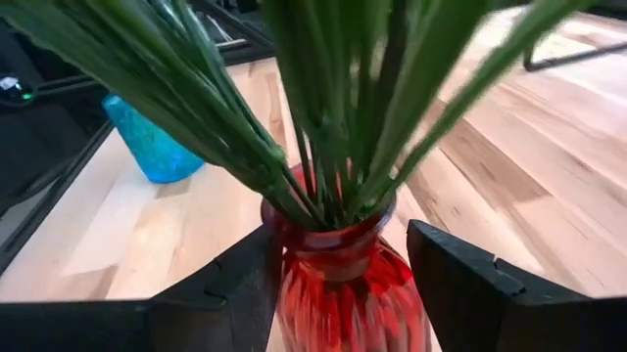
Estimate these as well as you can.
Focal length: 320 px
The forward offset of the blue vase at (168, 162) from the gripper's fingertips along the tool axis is 184 mm.
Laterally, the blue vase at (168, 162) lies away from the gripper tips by 151 mm left.
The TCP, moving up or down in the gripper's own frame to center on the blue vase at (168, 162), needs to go 35 mm down.
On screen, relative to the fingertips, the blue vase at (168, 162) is higher.
